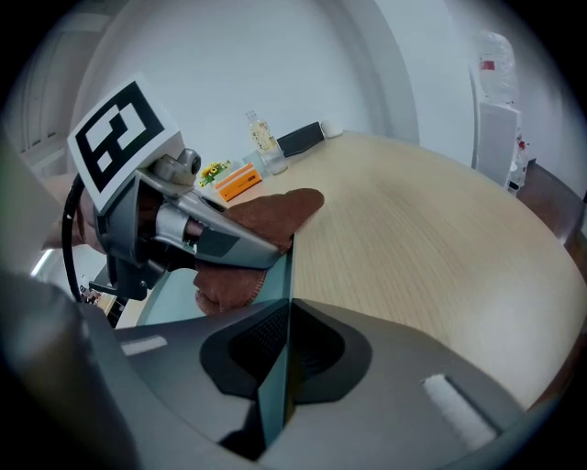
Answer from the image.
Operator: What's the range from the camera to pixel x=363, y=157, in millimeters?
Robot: 276 mm
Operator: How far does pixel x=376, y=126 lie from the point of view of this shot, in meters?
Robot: 0.641 m
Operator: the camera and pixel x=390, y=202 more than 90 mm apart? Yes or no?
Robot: yes
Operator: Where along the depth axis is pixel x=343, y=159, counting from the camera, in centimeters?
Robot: 31.3 cm
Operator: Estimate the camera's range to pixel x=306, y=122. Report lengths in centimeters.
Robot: 66.2 cm
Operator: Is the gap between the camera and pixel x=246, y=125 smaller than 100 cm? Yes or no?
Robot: yes
